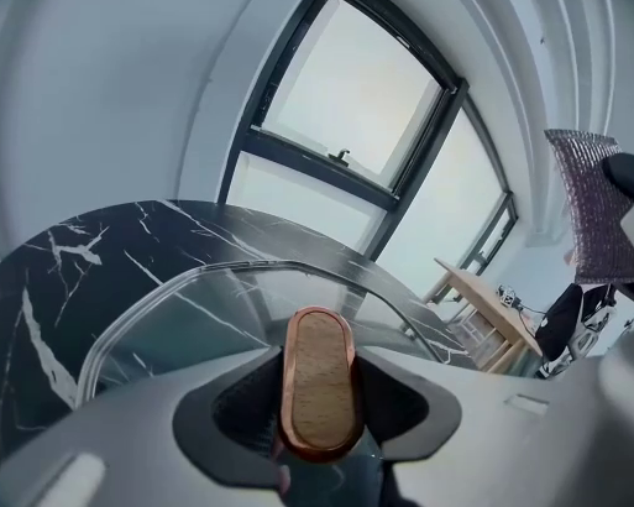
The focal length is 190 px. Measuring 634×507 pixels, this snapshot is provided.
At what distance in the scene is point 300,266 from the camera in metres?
0.344

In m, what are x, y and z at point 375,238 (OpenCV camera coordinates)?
(0.357, -0.096, 1.113)

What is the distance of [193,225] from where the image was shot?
1.000 ft

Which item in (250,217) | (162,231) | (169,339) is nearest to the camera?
(169,339)

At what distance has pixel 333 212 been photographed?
0.984 m

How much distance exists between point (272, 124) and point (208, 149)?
41.8cm

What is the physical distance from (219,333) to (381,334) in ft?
0.616

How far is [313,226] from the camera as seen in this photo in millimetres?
994

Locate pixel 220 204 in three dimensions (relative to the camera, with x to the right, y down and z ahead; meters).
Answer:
(-0.247, -0.126, 0.440)

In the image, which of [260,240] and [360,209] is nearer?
[260,240]

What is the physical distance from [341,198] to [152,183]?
807 mm

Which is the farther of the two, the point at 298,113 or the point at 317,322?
the point at 298,113

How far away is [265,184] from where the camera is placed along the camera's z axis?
0.783m

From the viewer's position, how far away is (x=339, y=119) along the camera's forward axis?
0.736 metres

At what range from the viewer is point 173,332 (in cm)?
13.0

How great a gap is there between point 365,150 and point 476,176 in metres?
1.167

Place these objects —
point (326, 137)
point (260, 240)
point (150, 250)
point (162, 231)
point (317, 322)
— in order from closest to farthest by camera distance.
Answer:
point (317, 322) → point (150, 250) → point (162, 231) → point (260, 240) → point (326, 137)

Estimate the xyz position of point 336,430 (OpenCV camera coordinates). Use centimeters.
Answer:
(0.9, 7.8, 6.3)

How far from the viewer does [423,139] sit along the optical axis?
2.789ft

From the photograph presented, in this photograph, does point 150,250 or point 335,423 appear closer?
point 335,423

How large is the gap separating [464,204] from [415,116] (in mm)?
971

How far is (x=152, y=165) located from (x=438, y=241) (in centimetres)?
187.8

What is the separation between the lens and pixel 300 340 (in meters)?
0.094
